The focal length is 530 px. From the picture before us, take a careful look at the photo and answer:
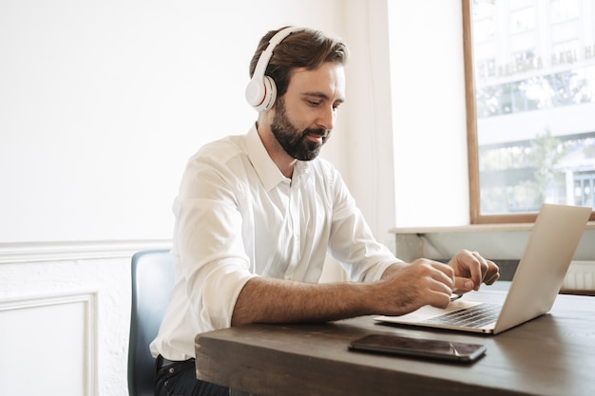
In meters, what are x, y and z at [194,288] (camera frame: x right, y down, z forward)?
(-0.20, 0.18, 1.04)

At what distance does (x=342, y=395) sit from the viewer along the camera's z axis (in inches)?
24.7

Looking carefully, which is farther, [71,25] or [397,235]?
[397,235]

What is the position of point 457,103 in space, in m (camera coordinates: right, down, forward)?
(0.91, -0.54, 2.99)

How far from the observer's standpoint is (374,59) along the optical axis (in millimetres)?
2766

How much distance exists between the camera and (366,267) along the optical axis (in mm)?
1495

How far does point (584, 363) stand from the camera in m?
0.62

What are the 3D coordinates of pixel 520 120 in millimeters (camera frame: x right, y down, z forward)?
(1179, -412, 2783)

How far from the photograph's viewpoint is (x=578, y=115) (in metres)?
2.61

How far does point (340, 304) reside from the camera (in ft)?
2.91

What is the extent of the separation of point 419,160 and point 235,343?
2.22 meters

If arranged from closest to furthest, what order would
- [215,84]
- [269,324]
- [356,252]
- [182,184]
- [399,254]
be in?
[269,324]
[182,184]
[356,252]
[215,84]
[399,254]

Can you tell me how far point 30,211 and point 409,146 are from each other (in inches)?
72.5

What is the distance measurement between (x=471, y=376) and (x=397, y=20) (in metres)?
2.49

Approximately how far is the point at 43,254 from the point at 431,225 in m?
1.94

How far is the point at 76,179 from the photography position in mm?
1716

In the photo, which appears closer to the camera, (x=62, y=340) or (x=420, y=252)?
(x=62, y=340)

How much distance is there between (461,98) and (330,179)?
1741mm

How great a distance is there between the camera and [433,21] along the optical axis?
2922mm

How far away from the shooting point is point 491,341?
747mm

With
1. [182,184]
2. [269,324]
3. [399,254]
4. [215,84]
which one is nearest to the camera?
[269,324]

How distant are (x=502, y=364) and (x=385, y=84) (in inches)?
88.6

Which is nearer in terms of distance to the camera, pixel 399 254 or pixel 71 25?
pixel 71 25
